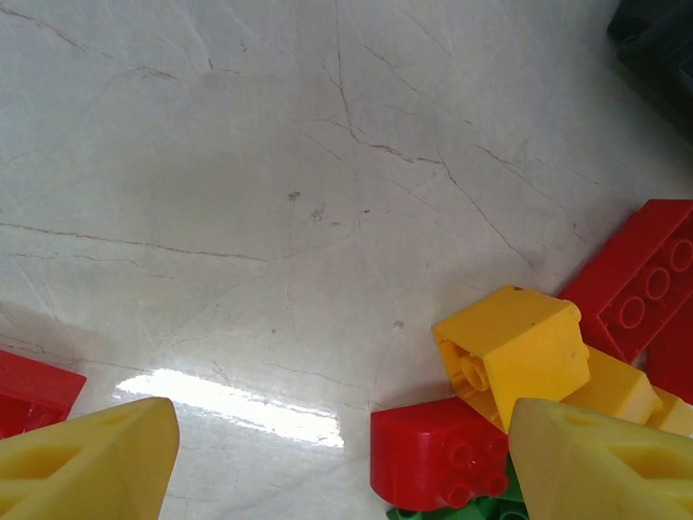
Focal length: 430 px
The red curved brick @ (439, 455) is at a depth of 15cm.
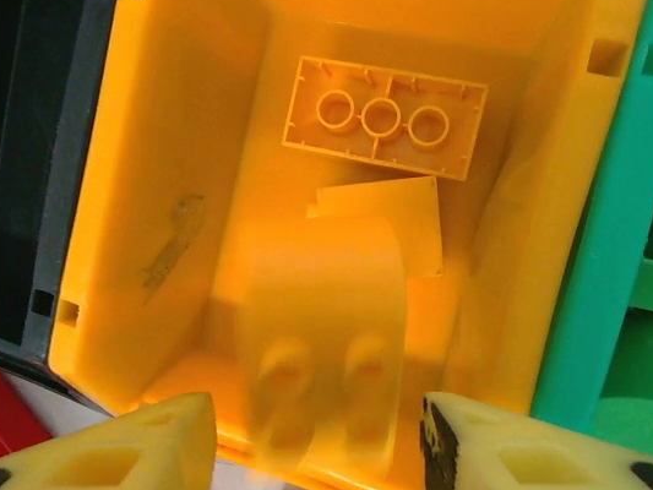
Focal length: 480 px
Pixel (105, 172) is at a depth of 12cm.
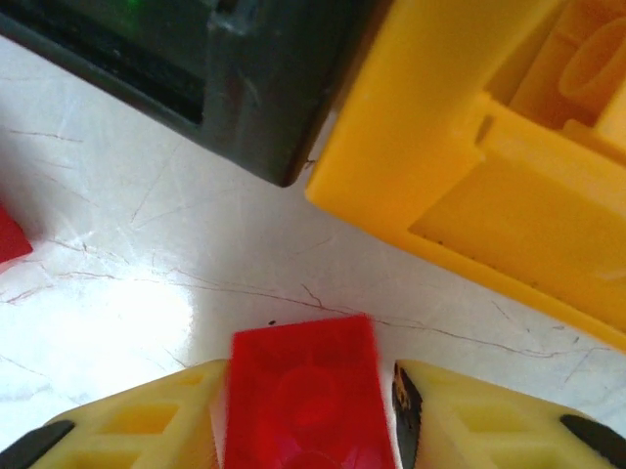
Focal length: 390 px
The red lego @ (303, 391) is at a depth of 8cm.
